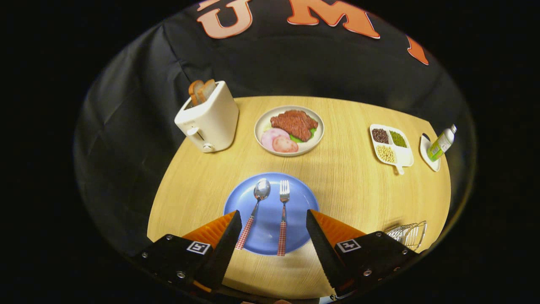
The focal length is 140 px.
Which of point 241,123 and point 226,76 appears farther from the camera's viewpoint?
point 226,76

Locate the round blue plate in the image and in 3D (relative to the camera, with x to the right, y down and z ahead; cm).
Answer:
(301, 198), at (6.0, 10.2, 28.3)

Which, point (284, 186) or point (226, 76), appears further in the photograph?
point (226, 76)

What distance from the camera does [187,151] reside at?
0.440 meters

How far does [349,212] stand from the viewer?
25.0cm

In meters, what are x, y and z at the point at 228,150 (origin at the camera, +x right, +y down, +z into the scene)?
(-0.139, -0.025, 0.411)

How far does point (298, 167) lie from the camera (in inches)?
13.45

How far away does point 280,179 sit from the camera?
1.028 feet

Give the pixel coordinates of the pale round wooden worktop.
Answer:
(349, 186)

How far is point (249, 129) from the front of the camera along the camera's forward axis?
0.453 m

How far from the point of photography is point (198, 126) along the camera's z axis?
0.974ft

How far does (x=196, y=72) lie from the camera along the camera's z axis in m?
0.545

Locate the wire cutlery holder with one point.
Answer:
[408,232]

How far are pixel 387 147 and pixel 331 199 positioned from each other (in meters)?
0.249

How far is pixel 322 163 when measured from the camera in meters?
0.335

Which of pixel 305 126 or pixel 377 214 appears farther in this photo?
pixel 305 126

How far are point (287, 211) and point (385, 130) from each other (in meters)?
0.417

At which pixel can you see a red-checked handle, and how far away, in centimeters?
(244, 232), 23.8 centimeters

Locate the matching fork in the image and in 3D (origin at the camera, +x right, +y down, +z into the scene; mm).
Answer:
(283,217), at (20, 146, 268)

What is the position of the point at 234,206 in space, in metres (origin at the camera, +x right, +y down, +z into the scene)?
(-0.092, 0.130, 0.296)

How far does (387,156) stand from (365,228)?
0.226m

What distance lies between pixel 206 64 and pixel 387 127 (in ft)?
3.010
